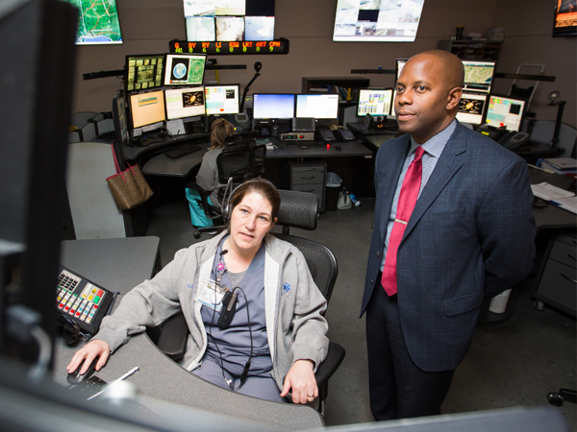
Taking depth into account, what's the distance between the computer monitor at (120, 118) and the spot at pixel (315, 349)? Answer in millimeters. 2159
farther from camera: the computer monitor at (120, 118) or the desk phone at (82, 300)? computer monitor
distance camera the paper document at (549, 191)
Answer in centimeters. 250.8
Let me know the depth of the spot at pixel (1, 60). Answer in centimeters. 59.9
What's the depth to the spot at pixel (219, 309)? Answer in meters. 1.527
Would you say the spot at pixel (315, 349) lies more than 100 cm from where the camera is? yes
